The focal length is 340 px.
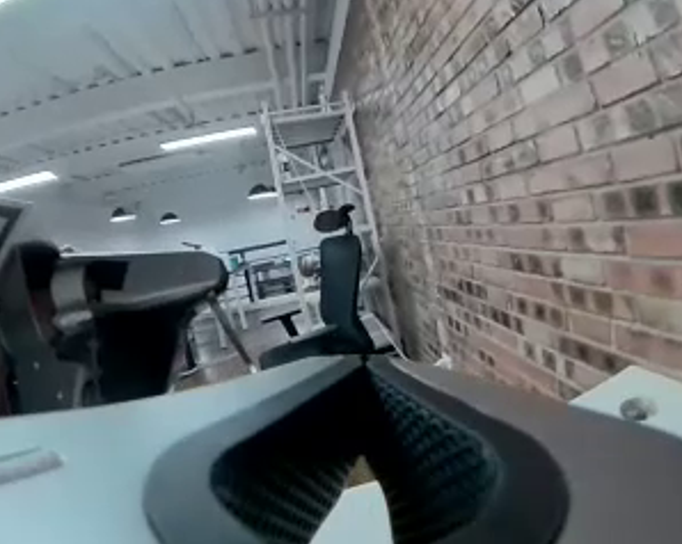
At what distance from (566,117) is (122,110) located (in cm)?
388.0

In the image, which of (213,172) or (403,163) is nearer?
(403,163)

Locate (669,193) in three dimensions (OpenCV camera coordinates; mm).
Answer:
(449, -84, 352)

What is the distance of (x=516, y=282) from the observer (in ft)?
2.726

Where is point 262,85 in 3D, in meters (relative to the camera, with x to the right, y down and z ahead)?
(-0.830, -1.838, 3.118)

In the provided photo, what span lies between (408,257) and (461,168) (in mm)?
866

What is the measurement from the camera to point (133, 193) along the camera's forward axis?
3.929 metres

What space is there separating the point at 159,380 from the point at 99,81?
397.5cm

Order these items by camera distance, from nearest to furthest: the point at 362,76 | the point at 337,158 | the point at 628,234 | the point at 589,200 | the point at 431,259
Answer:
the point at 628,234
the point at 589,200
the point at 431,259
the point at 362,76
the point at 337,158

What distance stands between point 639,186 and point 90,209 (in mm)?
5029

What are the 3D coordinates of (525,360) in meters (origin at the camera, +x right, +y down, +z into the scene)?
(0.488, 0.255, 0.880)

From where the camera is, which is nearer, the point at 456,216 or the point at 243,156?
the point at 456,216

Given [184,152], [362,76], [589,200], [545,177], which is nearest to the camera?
[589,200]

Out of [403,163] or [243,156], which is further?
[243,156]

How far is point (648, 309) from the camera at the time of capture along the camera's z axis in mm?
444

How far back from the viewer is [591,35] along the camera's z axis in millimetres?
371

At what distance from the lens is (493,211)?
846 millimetres

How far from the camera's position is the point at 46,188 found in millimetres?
3659

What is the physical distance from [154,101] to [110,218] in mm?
1710

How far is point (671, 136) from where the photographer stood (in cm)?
31.7

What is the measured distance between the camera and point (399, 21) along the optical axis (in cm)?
106.2

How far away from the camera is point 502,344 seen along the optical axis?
3.262 ft

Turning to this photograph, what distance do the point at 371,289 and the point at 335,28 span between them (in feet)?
6.904
